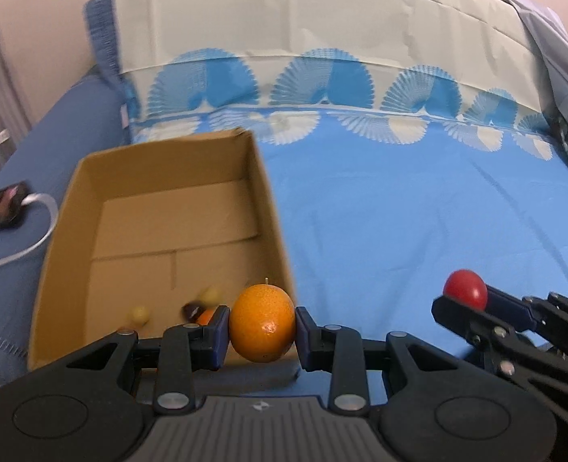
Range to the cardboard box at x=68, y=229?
From the viewpoint of this photo, the cardboard box at x=68, y=229 is 338 millimeters away.

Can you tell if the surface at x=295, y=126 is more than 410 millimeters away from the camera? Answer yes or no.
yes

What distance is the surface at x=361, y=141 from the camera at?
The distance between the lens and the surface at x=361, y=141 is 654 millimeters.

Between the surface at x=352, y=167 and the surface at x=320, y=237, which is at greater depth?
Of the surface at x=352, y=167 and the surface at x=320, y=237, the one with the larger depth is the surface at x=352, y=167.

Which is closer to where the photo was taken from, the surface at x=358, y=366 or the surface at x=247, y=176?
Of the surface at x=358, y=366 and the surface at x=247, y=176, the shallower in depth is the surface at x=358, y=366.

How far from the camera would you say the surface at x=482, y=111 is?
The surface at x=482, y=111 is at a depth of 758 millimeters.

